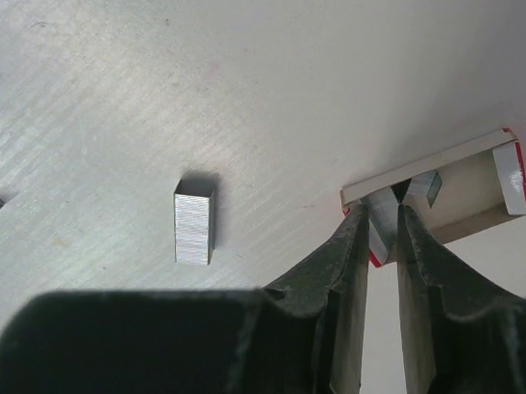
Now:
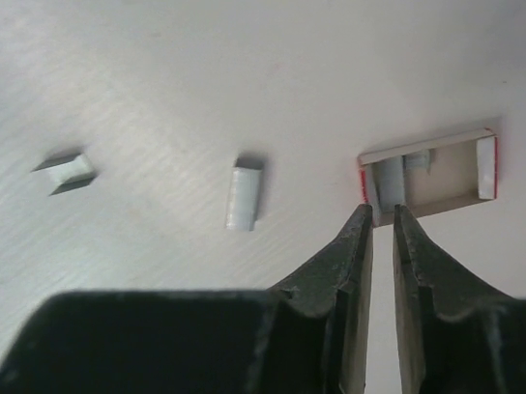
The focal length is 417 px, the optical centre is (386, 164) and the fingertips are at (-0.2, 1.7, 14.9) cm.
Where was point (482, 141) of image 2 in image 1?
[501, 150]
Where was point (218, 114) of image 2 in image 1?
[145, 128]
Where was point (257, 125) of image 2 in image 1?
[200, 142]
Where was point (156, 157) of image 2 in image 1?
[76, 179]
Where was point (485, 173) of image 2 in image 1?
[512, 184]
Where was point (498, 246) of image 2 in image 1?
out of view
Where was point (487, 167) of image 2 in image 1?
[513, 177]
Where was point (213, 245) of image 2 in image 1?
[163, 278]
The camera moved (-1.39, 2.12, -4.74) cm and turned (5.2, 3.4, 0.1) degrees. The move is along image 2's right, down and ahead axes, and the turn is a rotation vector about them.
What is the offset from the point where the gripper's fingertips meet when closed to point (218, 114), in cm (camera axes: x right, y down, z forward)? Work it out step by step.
In image 1: (145, 128)
Lens distortion: small
With the camera's turn undone = (145, 128) rotated by (-5.2, -3.4, -0.1) degrees = (112, 166)
Parallax in x = 112 - 218 = -106 px
Pixels from centre = 112 - 386 = -274 px
Depth = (focal length × move right - pixels from centre × move ahead) / parallax = (417 × (-1.39) - (-274) × (-4.74)) / (-106) = (-579.63 - 1298.76) / (-106) = -1878.39 / (-106) = 17.7 cm
Right of the camera = (x - centre x) × depth / focal length = (218 - 386) × 17.7 / 417 = -7.1 cm
Down from the camera = (y - centre y) × depth / focal length = (114 - 164) × 17.7 / 417 = -2.1 cm
Offset = (right, down, depth) - fingertips = (-7.1, -2.1, 17.7) - (-0.2, 1.7, 14.9) = (-6.9, -3.8, 2.8) cm
Between the fingers? no
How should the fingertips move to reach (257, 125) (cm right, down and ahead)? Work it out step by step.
In image 1: (200, 142)
Lens distortion: small
With the camera's turn undone = (200, 142) rotated by (-5.2, -3.4, -0.1) degrees = (170, 180)
Parallax in x = 170 - 257 = -87 px
Pixels from centre = 170 - 386 = -216 px
Depth = (focal length × move right - pixels from centre × move ahead) / parallax = (417 × (-1.39) - (-216) × (-4.74)) / (-87) = (-579.63 - 1023.84) / (-87) = -1603.47 / (-87) = 18.4 cm
Right of the camera = (x - centre x) × depth / focal length = (257 - 386) × 18.4 / 417 = -5.7 cm
Down from the camera = (y - centre y) × depth / focal length = (125 - 164) × 18.4 / 417 = -1.7 cm
Offset = (right, down, depth) - fingertips = (-5.7, -1.7, 18.4) - (-0.2, 1.7, 14.9) = (-5.5, -3.4, 3.5) cm
Between the fingers? no
